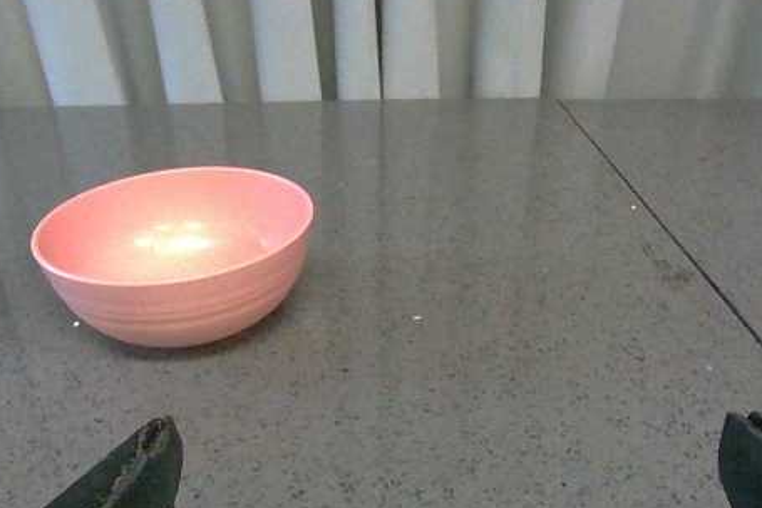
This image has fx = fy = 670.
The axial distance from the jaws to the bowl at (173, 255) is 10.6 in.
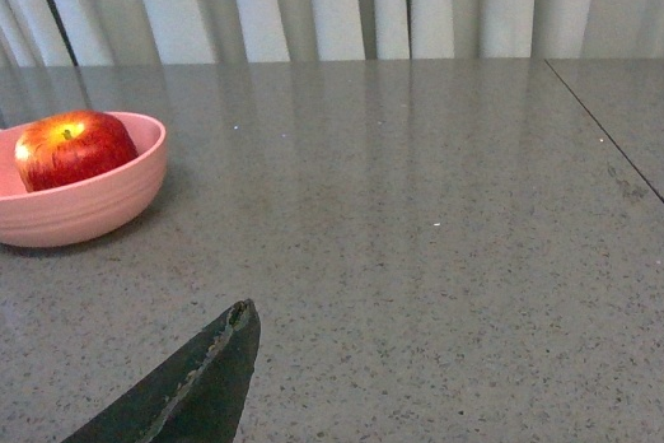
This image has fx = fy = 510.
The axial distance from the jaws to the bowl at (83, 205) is 6.6 in.
